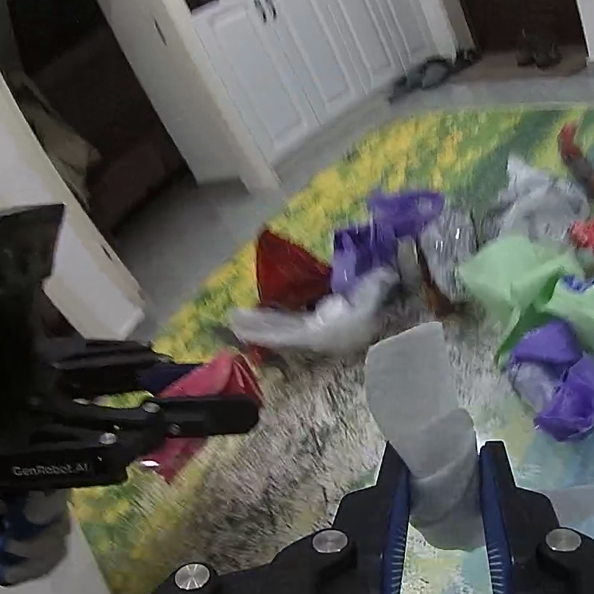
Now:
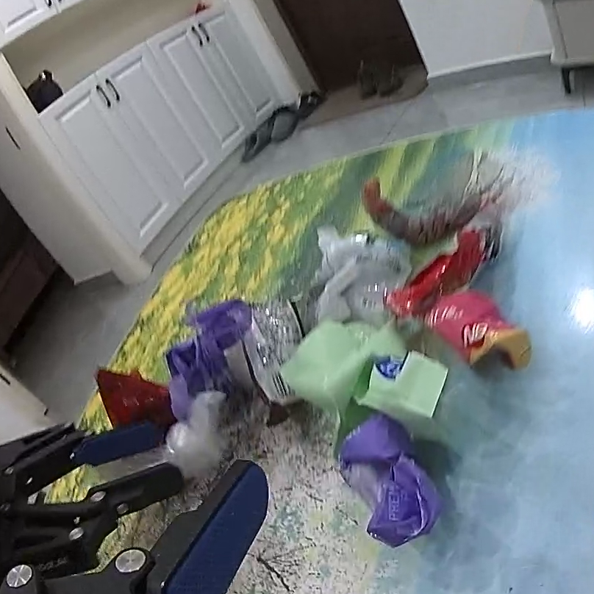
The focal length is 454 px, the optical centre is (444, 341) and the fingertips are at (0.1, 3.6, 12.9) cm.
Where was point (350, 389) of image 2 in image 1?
[532, 296]
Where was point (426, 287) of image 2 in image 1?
out of view
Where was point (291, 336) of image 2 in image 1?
[465, 244]
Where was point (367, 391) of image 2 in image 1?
[550, 300]
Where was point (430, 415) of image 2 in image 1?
out of view
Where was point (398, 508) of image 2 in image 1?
[570, 406]
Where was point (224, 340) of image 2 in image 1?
[402, 229]
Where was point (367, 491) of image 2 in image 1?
[536, 388]
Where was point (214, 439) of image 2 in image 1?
[370, 320]
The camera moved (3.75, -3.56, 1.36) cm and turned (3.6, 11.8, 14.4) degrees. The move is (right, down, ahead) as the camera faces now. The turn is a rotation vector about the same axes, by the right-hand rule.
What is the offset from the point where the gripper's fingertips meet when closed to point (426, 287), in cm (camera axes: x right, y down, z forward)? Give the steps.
Match in image 1: out of view, so can't triangulate
Estimated depth ≈ 23.7 cm
Right of the camera = (x − centre x) × depth ÷ focal length = (426 − 444) × 23.7 ÷ 454 = -0.9 cm
Down from the camera = (y − centre y) × depth ÷ focal length = (287 − 341) × 23.7 ÷ 454 = -2.8 cm
Offset = (right, down, depth) − fingertips = (-0.9, -2.8, 23.7) − (0.1, 3.6, 12.9) = (-1.0, -6.4, 10.8) cm
Between the fingers? no
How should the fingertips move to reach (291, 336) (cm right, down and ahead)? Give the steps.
Match in image 1: (465, 244)
Lens distortion: too large to triangulate
Estimated depth ≈ 26.8 cm
Right of the camera ≈ -9.4 cm
Down from the camera ≈ -0.3 cm
Offset = (right, down, depth) − fingertips = (-9.4, -0.3, 26.8) − (0.1, 3.6, 12.9) = (-9.5, -3.9, 13.9) cm
Between the fingers? no
